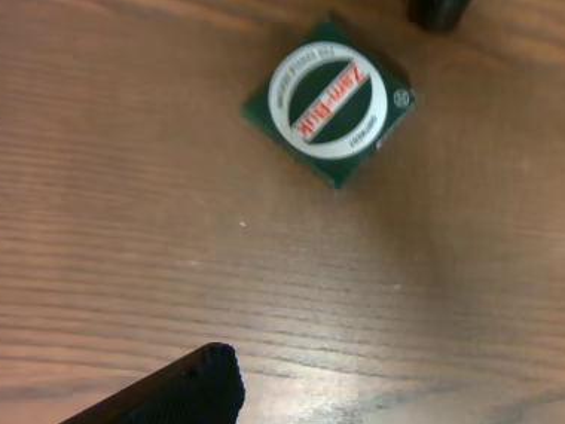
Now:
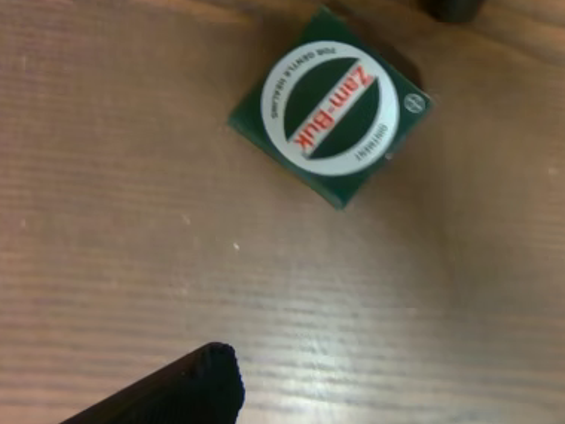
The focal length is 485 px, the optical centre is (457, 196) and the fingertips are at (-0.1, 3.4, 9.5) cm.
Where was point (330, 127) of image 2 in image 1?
[327, 117]
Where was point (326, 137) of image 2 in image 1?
[324, 125]
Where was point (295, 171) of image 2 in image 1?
[296, 155]
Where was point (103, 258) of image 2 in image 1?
[124, 231]
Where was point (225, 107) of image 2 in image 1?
[237, 100]
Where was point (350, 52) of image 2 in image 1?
[346, 53]
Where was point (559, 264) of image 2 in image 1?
[533, 247]
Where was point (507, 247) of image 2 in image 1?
[485, 231]
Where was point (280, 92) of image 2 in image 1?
[285, 87]
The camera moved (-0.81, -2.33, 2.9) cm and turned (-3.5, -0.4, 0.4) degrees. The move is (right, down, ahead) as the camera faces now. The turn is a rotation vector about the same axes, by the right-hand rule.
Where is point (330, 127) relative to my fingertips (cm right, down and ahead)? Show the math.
Match in image 1: (327, 117)
Lens distortion: small
With the camera's turn undone = (327, 117) rotated by (3.5, 0.4, -0.4) degrees = (328, 87)
Shift in y = 87 - 127 = -40 px
Pixels from centre = 87 - 196 = -109 px
Depth = (focal length * move down - pixels from centre * move ahead) / shift = (485 * (-2.33) - (-109) * 2.9) / (-40) = (-1130.05 - (-316.1)) / (-40) = -813.95 / (-40) = 20.3 cm
Right of the camera = (x - centre x) * depth / focal length = (330 - 457) * 20.3 / 485 = -5.3 cm
Down from the camera = (y - centre y) * depth / focal length = (127 - 196) * 20.3 / 485 = -2.9 cm
Offset = (right, down, depth) - fingertips = (-5.3, -2.9, 20.3) - (-0.1, 3.4, 9.5) = (-5.2, -6.3, 10.8) cm
Between the fingers? no
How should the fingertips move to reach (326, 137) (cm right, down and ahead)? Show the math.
Match in image 1: (324, 125)
Lens distortion: small
With the camera's turn undone = (324, 125) rotated by (3.5, 0.4, -0.4) degrees = (326, 96)
Shift in y = 96 - 137 = -41 px
Pixels from centre = 96 - 196 = -100 px
Depth = (focal length * move down - pixels from centre * move ahead) / shift = (485 * (-2.33) - (-100) * 2.9) / (-41) = (-1130.05 - (-290)) / (-41) = -840.05 / (-41) = 20.5 cm
Right of the camera = (x - centre x) * depth / focal length = (326 - 457) * 20.5 / 485 = -5.5 cm
Down from the camera = (y - centre y) * depth / focal length = (137 - 196) * 20.5 / 485 = -2.5 cm
Offset = (right, down, depth) - fingertips = (-5.5, -2.5, 20.5) - (-0.1, 3.4, 9.5) = (-5.4, -5.9, 11.0) cm
Between the fingers? no
